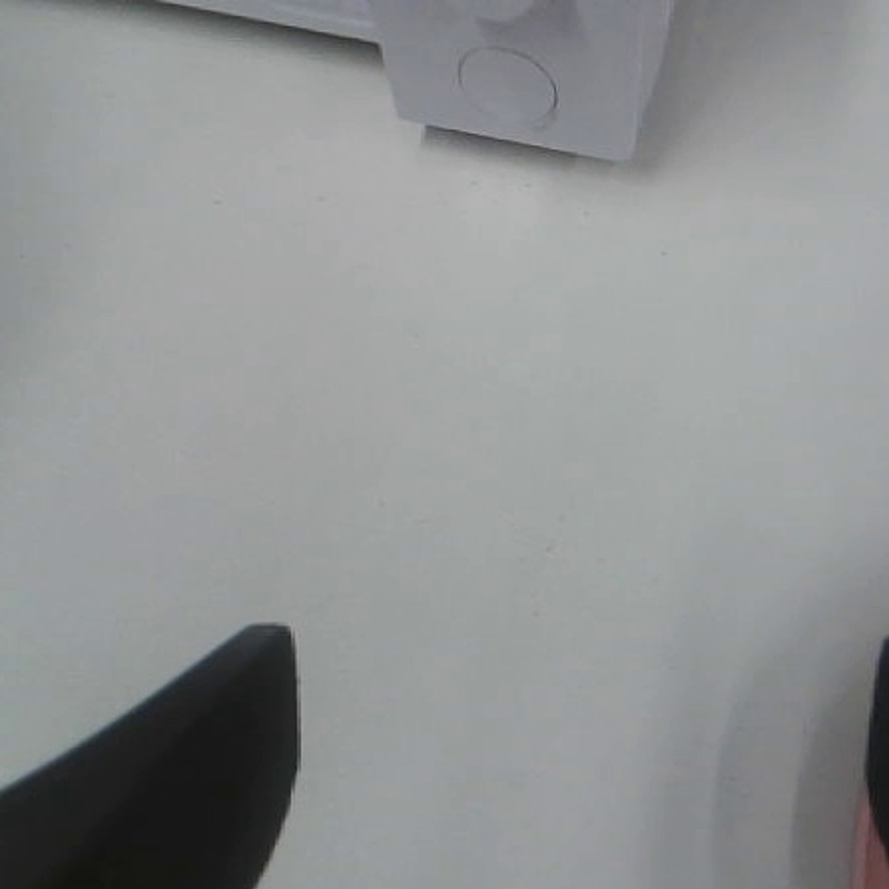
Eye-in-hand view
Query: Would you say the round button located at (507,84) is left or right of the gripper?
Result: Hmm, left.
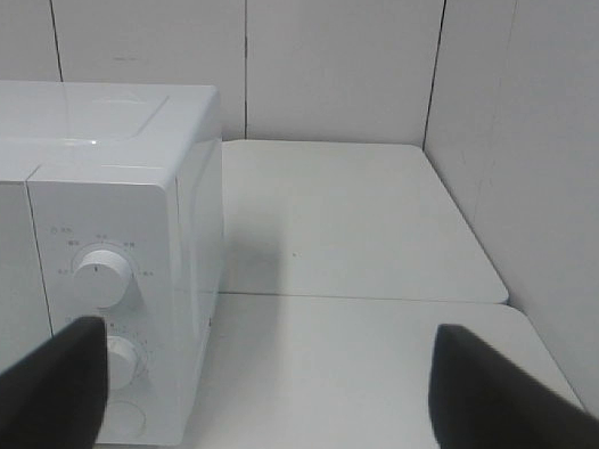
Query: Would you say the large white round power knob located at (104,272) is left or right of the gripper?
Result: Hmm, left.
